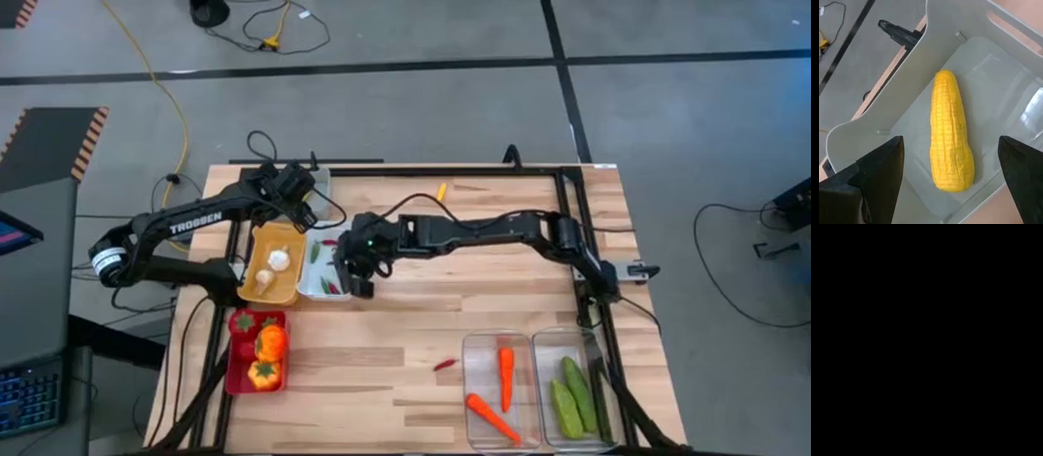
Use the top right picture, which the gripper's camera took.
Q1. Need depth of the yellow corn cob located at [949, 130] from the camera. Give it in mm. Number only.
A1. 197

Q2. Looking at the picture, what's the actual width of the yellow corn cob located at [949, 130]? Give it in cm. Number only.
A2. 3.6

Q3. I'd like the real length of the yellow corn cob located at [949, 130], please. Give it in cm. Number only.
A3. 12.3

